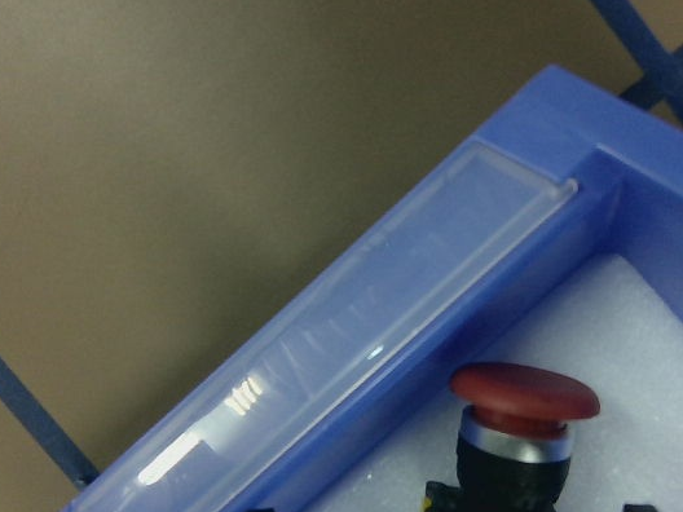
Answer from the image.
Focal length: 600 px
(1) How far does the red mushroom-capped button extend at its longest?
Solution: About 3.6 centimetres.
